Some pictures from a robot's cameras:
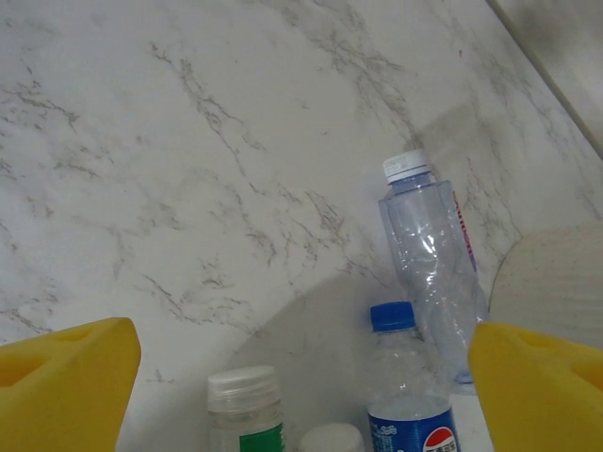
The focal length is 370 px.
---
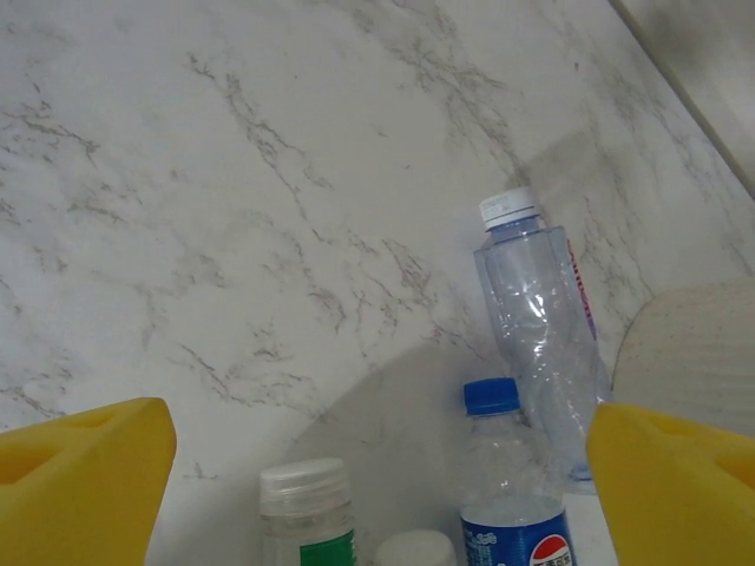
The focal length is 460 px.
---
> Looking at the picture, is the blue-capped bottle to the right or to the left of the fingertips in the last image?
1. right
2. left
1
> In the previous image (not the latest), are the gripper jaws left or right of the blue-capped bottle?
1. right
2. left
2
